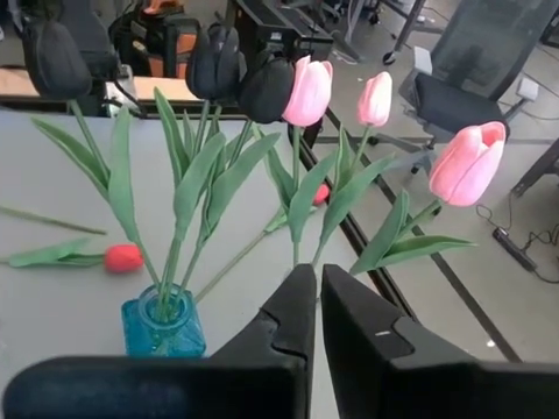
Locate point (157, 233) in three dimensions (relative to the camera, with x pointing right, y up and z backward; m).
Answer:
(-0.169, -0.033, -0.522)

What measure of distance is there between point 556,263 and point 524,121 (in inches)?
78.61

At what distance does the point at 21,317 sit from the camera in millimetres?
399

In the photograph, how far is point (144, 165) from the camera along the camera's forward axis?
23.80 inches

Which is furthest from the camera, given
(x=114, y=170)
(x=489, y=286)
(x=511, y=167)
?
(x=511, y=167)

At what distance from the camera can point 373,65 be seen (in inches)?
137.17

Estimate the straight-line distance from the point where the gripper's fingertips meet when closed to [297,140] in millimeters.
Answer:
191

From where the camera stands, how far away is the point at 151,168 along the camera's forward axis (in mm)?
604

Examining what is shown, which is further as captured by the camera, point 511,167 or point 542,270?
point 511,167

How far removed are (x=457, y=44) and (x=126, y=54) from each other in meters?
1.746

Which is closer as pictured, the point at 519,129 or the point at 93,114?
the point at 93,114

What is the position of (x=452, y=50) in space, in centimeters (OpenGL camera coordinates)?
(97.3, 89.4, -209.7)

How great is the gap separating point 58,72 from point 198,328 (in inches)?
9.14

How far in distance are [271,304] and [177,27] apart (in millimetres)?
1856

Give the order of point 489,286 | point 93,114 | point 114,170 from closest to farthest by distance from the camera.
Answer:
point 114,170, point 93,114, point 489,286

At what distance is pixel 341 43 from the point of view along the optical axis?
11.694 ft

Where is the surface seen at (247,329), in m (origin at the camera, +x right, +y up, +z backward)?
(-0.006, -0.021, -0.066)

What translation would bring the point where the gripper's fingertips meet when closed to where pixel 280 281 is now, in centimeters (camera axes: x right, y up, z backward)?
(-1.1, -8.1, -41.4)

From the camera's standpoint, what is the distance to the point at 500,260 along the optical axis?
206.8cm

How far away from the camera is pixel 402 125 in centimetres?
282.6

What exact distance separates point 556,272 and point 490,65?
121.3cm

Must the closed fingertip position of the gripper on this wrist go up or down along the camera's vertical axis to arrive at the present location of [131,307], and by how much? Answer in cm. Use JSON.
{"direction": "down", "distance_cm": 6.9}

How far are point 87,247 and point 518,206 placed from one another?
2.694 meters

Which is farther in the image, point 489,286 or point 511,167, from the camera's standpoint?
point 511,167

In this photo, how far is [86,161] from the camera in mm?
269

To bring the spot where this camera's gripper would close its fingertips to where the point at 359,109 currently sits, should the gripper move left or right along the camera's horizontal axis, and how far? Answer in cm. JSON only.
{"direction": "right", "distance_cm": 5.9}

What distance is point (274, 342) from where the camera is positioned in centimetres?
6.1
